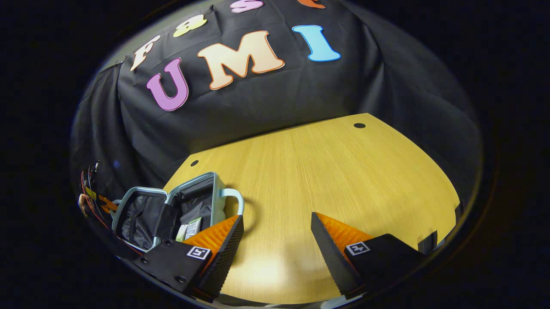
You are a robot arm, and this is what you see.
Can you tell me whether the point at (269, 110) or the point at (178, 237) is closer to the camera?
the point at (178, 237)
How long would a straight line from the point at (182, 189) to the point at (318, 171) be? In mm, please.
~463 mm
Could you estimate how far the point at (182, 189) is from the camera? In mm, please.
~394 mm
How much larger is the depth of the point at (250, 128) than that of the point at (318, 171)? In mm, please.
~286 mm
What distance separates the point at (178, 237) from the point at (308, 186)? In mm, please.
~425 mm
i need the depth for the point at (180, 200)
In mm, please.
~397 mm
